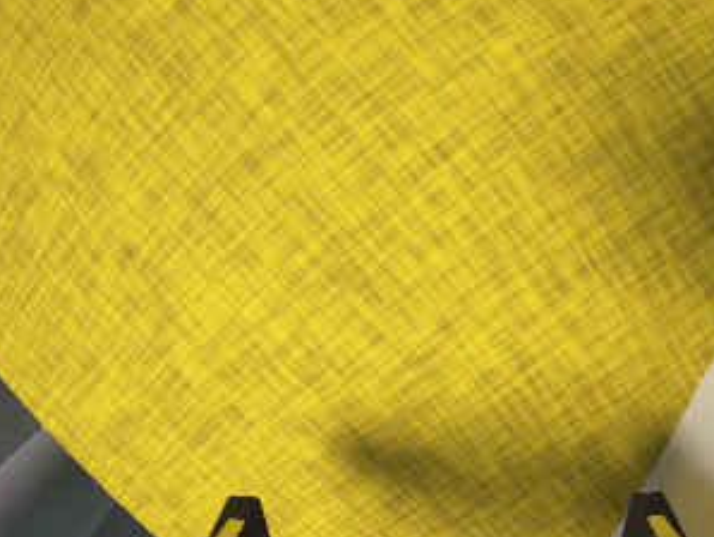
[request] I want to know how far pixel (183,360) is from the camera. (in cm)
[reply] 16.6 cm
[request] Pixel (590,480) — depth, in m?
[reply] 0.155 m
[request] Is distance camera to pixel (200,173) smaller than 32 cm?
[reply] yes
